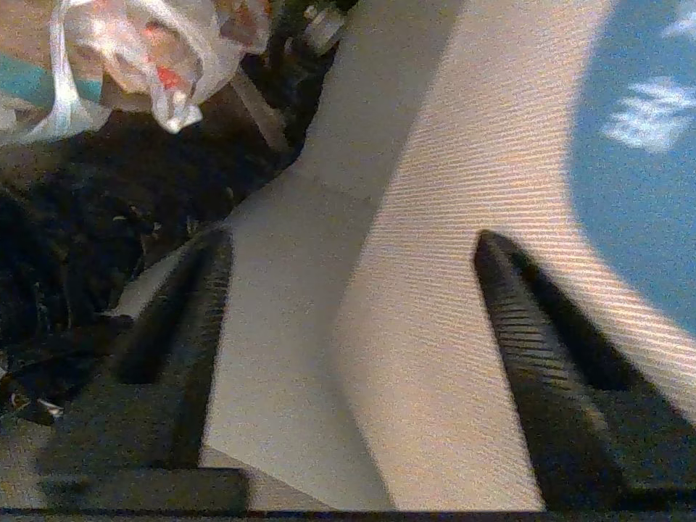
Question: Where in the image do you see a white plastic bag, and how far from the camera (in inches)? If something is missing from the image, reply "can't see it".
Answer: (141, 50), 10.5 inches

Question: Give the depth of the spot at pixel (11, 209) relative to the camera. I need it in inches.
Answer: 7.4 inches

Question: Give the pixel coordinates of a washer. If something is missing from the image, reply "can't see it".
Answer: can't see it

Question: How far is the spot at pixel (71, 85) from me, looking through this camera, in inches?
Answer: 9.3 inches

